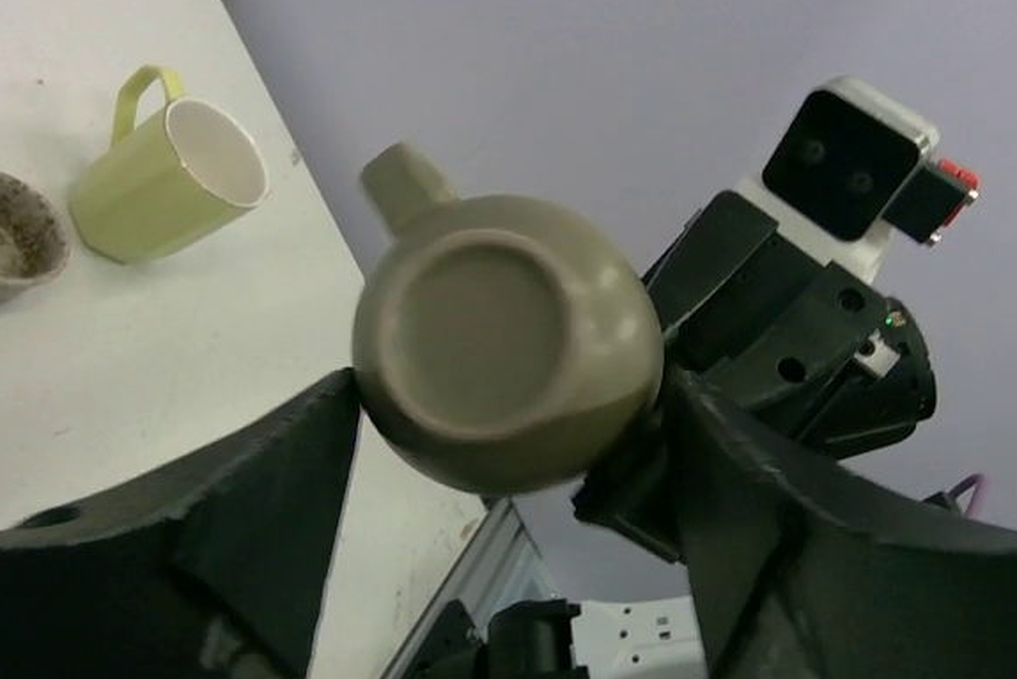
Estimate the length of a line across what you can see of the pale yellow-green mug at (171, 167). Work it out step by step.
Physical size: about 12.6 cm
Opposite edges: (103, 253), (219, 110)
Size in the image = sqrt((219 - 103)^2 + (253 - 110)^2) = 184 px
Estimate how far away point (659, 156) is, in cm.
72.9
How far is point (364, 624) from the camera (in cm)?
54.4
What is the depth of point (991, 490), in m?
0.711
